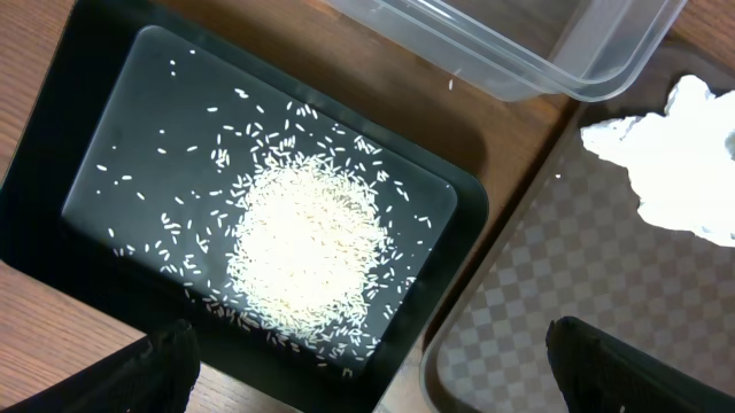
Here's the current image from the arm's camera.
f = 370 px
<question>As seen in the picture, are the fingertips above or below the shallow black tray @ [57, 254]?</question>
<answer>In the picture, the fingertips are below the shallow black tray @ [57, 254].</answer>
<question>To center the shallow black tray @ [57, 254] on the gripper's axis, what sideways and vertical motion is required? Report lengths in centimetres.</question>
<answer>It's 21.6 cm to the left and 7.0 cm down in the gripper's frame.</answer>
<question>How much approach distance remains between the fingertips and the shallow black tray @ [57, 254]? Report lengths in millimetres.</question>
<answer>About 144 mm along the axis.</answer>
